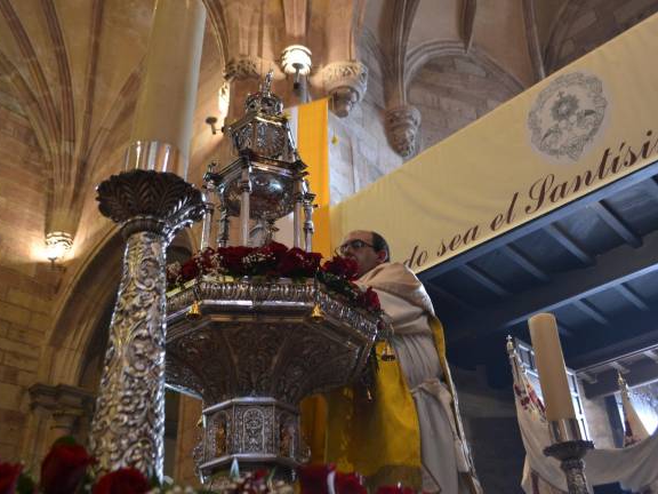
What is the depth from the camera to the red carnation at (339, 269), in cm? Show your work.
Opposite edges: (323, 263), (357, 272)
Physical span across the line of sight: about 11.7 cm
Span in pixels = sqrt((357 - 323)^2 + (272 - 263)^2) = 35 px
Focal length: about 740 px
Distance = focal length * physical span / span in pixels = 740 * 11.7 / 35 = 247.4 cm
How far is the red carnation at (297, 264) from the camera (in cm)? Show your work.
Opposite edges: (279, 262), (321, 262)
Physical span across the line of sight: about 12.9 cm
Span in pixels = 321 - 279 = 42 px
Distance = focal length * physical span / span in pixels = 740 * 12.9 / 42 = 227.3 cm
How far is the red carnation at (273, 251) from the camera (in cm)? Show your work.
Opposite edges: (263, 245), (285, 256)
Physical span across the line of sight: about 7.7 cm
Span in pixels = sqrt((285 - 263)^2 + (256 - 245)^2) = 25 px
Distance = focal length * physical span / span in pixels = 740 * 7.7 / 25 = 227.9 cm
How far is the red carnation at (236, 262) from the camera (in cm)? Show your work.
Opposite edges: (217, 249), (253, 249)
Physical span across the line of sight: about 11.1 cm
Span in pixels = 253 - 217 = 36 px
Distance = focal length * physical span / span in pixels = 740 * 11.1 / 36 = 228.2 cm
